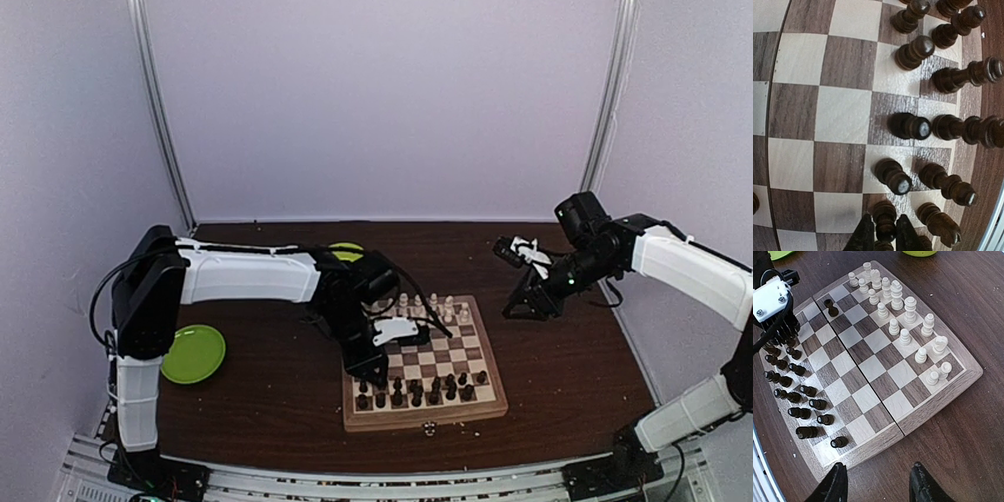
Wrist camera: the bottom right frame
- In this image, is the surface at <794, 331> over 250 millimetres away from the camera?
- No
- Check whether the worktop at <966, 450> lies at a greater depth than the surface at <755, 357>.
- No
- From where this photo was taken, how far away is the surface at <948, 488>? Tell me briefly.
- Close to 211 millimetres.
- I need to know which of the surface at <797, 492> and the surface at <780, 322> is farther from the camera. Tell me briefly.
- The surface at <797, 492>, it's more distant.
